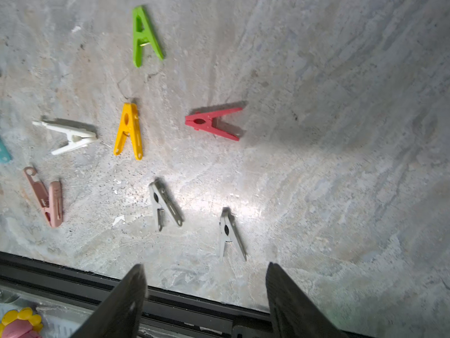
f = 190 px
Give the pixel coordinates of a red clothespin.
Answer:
(208, 122)
